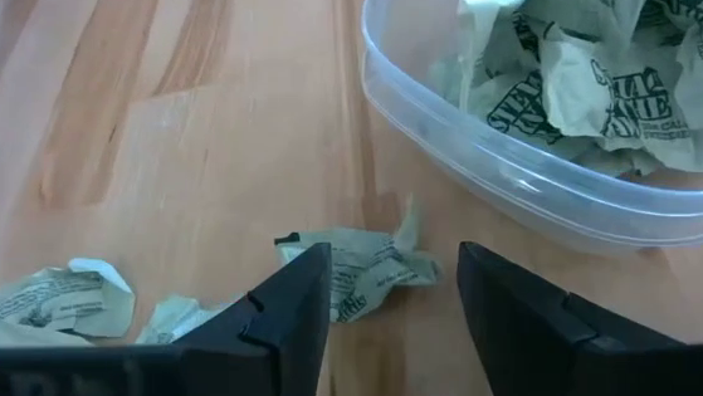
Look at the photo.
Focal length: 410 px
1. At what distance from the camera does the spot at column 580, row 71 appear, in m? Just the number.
0.087
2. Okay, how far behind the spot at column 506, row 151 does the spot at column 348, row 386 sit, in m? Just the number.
0.033
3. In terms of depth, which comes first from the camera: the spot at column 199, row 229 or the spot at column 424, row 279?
spot at column 424, row 279
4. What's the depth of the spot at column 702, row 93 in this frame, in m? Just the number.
0.090
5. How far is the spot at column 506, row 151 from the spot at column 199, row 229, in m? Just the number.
0.104
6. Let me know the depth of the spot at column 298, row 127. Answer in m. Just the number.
0.146
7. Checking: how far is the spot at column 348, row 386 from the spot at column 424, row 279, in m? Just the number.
0.033
